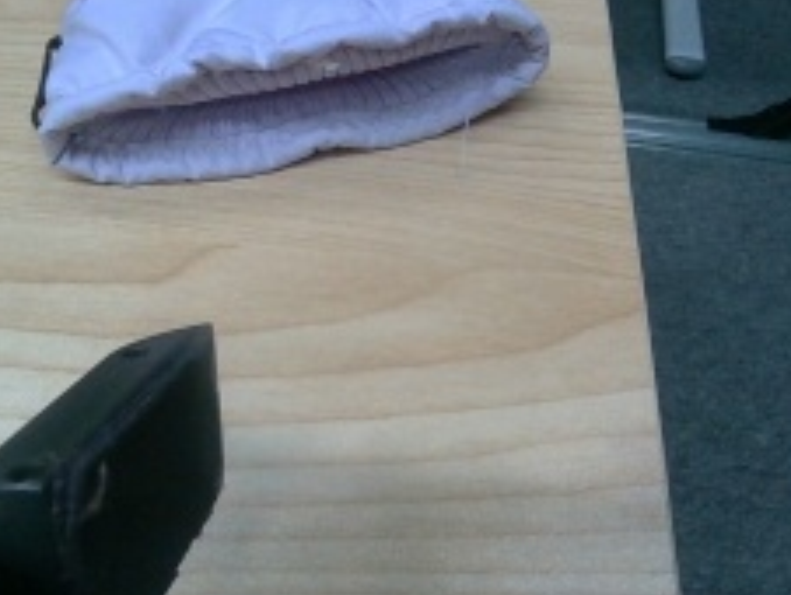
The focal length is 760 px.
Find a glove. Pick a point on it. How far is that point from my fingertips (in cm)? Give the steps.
Where the fingertips would meet: at (503, 379), depth ~ 11.2 cm
Glove: at (278, 36), depth ~ 16.7 cm
Ahead = object depth - fingertip depth = 16.7 - 11.2 = 5.5 cm
Right of the fingertips ~ -4.5 cm
Down from the fingertips ~ -7.2 cm
Distance = sqrt(ahead**2 + right**2 + down**2) = sqrt(5.5**2 + (-4.5)**2 + (-7.2)**2) = 10.1 cm
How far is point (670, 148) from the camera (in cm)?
124.5
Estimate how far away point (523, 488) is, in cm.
13.1
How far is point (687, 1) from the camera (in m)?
1.490
